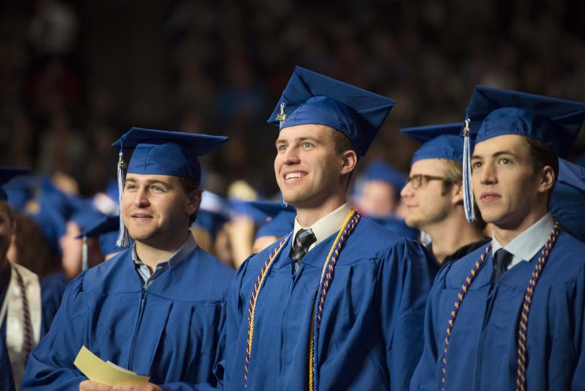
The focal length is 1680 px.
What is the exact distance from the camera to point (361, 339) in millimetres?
5664

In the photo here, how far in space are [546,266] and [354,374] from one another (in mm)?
824

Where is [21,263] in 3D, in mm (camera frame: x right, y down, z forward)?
(-1508, 376, 9336)

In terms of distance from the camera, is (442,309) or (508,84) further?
(508,84)

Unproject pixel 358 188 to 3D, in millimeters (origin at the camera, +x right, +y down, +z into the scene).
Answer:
(648, -66, 16375)

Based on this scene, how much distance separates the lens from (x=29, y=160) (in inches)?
750

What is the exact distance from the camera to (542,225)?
17.8ft

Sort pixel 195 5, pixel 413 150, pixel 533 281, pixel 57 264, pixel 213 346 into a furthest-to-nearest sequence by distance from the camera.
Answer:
1. pixel 195 5
2. pixel 413 150
3. pixel 57 264
4. pixel 213 346
5. pixel 533 281

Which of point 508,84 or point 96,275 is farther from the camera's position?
point 508,84

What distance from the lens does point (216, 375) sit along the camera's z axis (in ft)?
21.6

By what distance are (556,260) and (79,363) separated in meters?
1.94

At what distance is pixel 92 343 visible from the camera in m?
6.75

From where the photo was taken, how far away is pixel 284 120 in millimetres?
6551

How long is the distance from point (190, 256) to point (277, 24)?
49.1 ft

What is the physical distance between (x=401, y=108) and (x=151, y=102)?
3.71m

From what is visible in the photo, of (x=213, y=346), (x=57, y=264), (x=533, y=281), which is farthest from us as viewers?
(x=57, y=264)

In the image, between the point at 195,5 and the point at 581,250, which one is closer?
the point at 581,250

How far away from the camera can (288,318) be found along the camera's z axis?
594 centimetres

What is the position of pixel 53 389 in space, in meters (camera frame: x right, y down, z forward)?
(-0.94, 0.76, 6.59)

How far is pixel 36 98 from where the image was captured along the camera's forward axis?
66.8ft

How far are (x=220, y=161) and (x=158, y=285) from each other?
41.3 feet

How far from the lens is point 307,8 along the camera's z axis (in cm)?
2220

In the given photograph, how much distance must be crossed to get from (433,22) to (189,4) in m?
3.17
